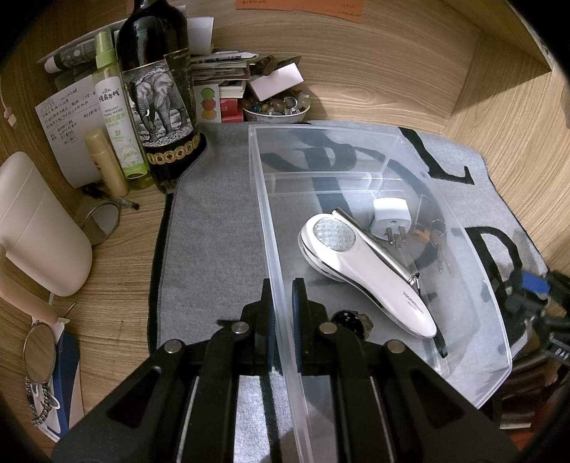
In this picture, how far from the camera is the spot at pixel <414, 302>? Give it in centimetres.

about 14.7 cm

In this picture, how far from the camera is the spot at pixel <210, 116>? Give it in centimetres.

about 24.6 cm

In this picture, how far from the camera is the spot at pixel <328, 217>? Give it in centimetres.

about 17.2 cm

In this picture, how far from the camera is the spot at pixel <99, 198>? Give it in centimetres.

about 22.6 cm

In this picture, how far from the camera is the spot at pixel <131, 75>? Give it in centimetres.

about 11.4 cm

In this picture, how far from the camera is the spot at pixel <332, 300>? Give it in centimetres.

about 17.2 cm

What's the camera's distance to the spot at pixel <182, 223>? Give it in centimetres.

about 20.1 cm

I'd like to know the distance between the spot at pixel <131, 75> and the spot at pixel <414, 302>. Give it in centimetres.

about 30.2 cm

